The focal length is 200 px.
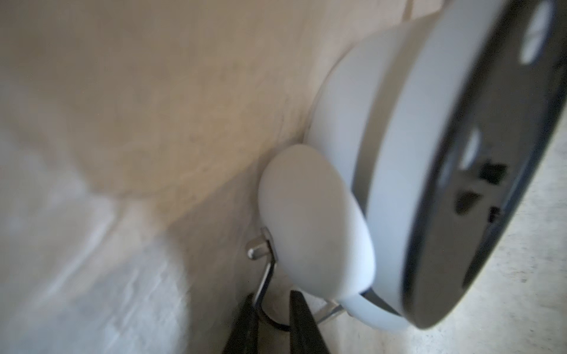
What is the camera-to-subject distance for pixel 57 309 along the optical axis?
0.166 ft

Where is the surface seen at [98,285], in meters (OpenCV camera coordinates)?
(-0.050, 0.026, 0.056)

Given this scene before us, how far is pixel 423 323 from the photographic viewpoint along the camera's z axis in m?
0.081

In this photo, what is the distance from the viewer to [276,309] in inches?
3.07

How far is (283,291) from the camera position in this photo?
10.6 centimetres

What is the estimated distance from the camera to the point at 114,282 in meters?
0.058

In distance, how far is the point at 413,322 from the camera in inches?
3.00

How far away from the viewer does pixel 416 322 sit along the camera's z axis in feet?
0.252

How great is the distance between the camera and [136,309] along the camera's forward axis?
6.3 cm

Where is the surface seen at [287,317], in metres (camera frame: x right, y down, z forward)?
(0.006, 0.063, 0.102)

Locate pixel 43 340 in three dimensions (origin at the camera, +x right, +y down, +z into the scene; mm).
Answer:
(-57, 36, 49)

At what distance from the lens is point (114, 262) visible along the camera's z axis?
0.189ft
